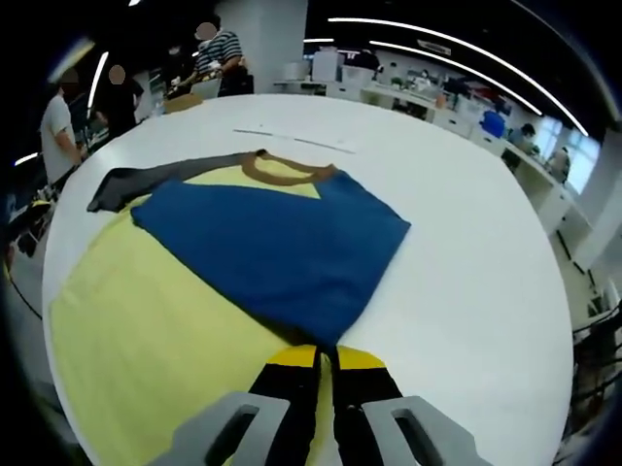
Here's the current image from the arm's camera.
How far off is pixel column 191, row 184 from pixel column 328, row 402 in mm? No need to be exact. 274
Depth estimate for pixel column 160, row 162, please. (in mm) No need to be exact. 294
What's the distance from my viewpoint to pixel column 191, row 184 in mm? No need to be exact. 221
Need depth of pixel column 435, row 126 from the camera. (in mm) No need to be exact. 612
Looking at this photo, would you say pixel column 315, row 355 is nearer to the camera than pixel column 149, row 300? Yes or no? yes
Pixel column 328, row 402 vs pixel column 177, row 144, which is nearer the lens? pixel column 328, row 402
